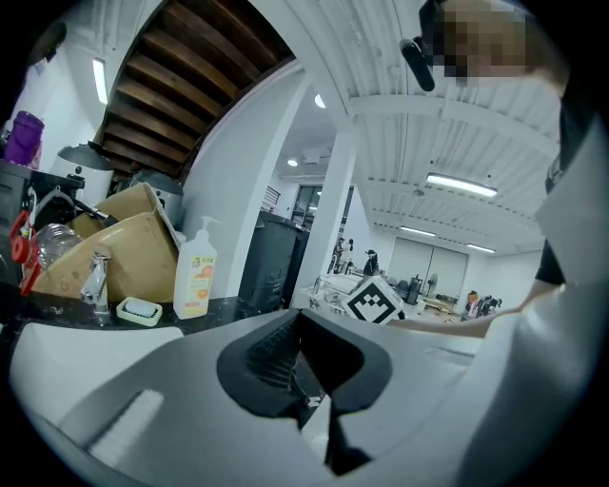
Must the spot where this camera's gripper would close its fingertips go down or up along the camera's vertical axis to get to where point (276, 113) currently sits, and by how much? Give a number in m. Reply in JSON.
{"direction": "up", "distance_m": 1.044}

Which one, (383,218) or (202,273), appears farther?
(383,218)

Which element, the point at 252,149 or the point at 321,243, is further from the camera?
the point at 321,243

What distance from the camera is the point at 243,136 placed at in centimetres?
105.7

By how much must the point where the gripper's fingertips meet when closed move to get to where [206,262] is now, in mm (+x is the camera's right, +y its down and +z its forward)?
(-284, 6, 254)

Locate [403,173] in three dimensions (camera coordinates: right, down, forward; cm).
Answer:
(193.0, -129.8, 225.5)

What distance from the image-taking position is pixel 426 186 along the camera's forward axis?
2332mm

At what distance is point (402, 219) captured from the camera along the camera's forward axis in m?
4.011

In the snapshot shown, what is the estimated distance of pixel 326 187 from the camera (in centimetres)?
157.7

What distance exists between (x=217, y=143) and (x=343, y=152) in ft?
5.045

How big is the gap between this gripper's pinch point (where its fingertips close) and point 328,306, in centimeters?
94.6

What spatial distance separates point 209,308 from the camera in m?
0.430

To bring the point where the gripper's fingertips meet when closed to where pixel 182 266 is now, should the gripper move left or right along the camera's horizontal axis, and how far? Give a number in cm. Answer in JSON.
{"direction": "left", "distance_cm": 33.9}

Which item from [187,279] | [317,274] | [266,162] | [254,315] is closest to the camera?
[187,279]

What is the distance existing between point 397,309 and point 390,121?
225.5 centimetres

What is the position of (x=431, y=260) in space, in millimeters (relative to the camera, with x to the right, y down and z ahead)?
(4445, 647, 3954)

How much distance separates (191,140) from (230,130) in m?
0.609

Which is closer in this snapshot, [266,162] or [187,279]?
[187,279]

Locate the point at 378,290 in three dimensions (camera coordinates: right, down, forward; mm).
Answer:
(110, 72, 189)

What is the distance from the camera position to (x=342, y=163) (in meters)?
1.534

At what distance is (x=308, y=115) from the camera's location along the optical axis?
2.228 meters

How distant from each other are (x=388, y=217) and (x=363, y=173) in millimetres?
2305

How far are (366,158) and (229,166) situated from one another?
234.7cm

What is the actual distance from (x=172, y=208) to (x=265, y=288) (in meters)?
1.109

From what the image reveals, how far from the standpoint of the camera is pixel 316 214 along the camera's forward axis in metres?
1.589

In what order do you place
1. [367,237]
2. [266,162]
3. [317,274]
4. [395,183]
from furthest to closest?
[367,237] > [395,183] > [317,274] > [266,162]

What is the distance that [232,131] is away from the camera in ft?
3.995
